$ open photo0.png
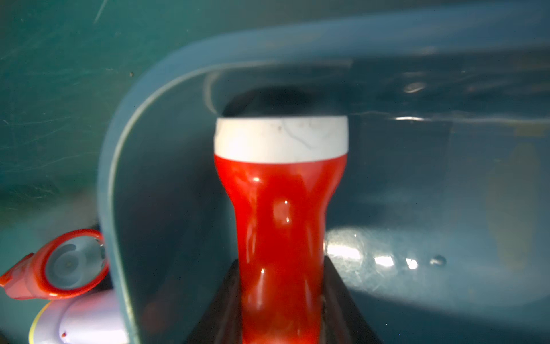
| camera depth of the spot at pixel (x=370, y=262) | 10.8 cm |
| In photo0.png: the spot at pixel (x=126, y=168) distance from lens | 6.0 cm |
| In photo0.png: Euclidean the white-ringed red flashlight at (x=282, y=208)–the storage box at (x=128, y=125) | 5.1 cm |
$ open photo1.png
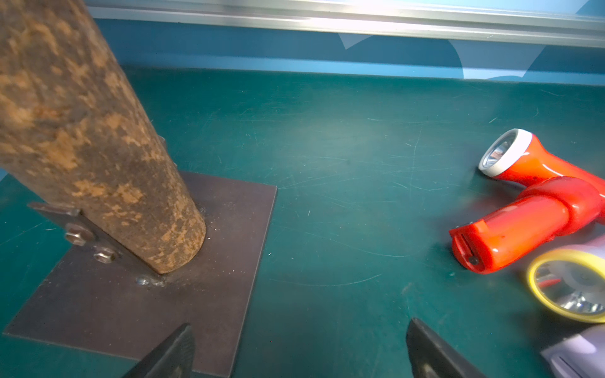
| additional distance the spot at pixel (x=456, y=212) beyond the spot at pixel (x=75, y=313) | 6.7 cm |
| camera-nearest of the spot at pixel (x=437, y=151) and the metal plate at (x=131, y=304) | the metal plate at (x=131, y=304) |
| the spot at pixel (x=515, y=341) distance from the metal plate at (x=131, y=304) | 26.5 cm |
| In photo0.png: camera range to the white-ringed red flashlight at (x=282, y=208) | 6.4 cm |
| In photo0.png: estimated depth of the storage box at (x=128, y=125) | 5.4 cm |
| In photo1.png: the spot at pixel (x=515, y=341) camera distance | 14.6 cm |
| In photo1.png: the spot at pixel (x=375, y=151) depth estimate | 24.3 cm |
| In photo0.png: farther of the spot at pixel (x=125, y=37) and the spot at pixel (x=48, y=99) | the spot at pixel (x=48, y=99) |
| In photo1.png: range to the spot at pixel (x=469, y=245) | 15.9 cm |
